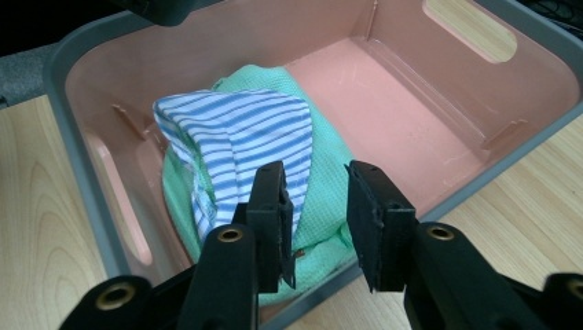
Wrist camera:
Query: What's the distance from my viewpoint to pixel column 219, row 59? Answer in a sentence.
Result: It's roughly 239 mm from the lens.
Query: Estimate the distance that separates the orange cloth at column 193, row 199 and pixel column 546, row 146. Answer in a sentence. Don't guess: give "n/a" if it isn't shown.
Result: n/a
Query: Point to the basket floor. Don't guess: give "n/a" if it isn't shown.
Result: column 385, row 117
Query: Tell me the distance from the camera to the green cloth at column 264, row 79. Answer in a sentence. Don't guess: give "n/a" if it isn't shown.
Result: It's about 237 mm away.
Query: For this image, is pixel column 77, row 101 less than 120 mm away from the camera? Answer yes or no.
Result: No
